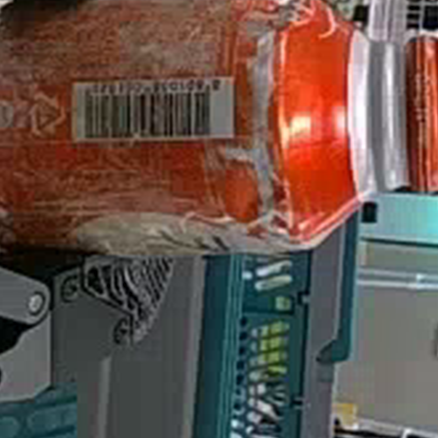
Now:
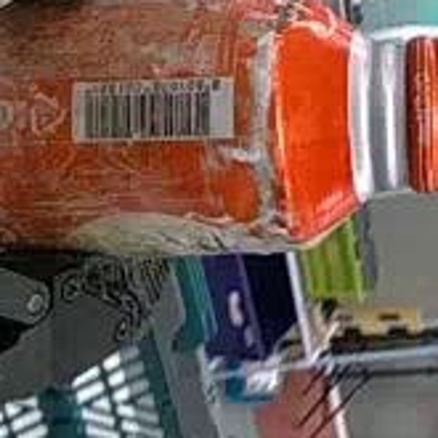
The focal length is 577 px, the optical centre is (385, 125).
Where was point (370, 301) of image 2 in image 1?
hidden
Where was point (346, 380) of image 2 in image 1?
out of view
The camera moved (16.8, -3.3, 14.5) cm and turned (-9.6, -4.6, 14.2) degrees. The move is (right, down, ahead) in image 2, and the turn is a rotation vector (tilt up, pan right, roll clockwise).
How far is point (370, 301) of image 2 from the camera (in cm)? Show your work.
Match in image 1: hidden, so can't triangulate
Depth by eye: about 229.7 cm
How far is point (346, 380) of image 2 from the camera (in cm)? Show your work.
Match in image 1: out of view, so can't triangulate
Depth by eye: about 322.2 cm
